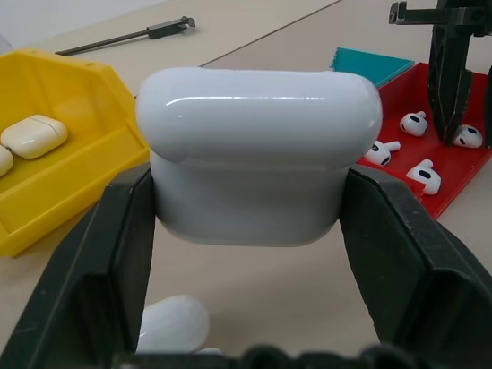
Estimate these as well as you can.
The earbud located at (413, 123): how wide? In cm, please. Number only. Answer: 1.6
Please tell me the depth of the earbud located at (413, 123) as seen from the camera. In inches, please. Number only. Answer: 9.3
